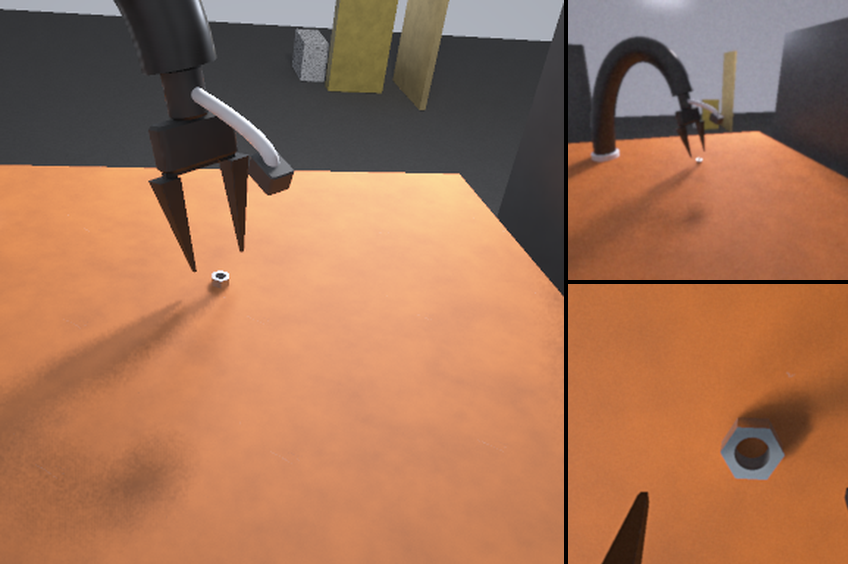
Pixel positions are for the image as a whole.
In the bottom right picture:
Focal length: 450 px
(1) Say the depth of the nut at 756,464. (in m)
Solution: about 0.163 m
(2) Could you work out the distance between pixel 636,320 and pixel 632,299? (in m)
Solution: about 0.007 m
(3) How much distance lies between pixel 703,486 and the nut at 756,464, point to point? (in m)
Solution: about 0.024 m
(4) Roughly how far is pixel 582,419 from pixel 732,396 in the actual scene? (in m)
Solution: about 0.057 m
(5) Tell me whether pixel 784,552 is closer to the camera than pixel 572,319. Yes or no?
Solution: no
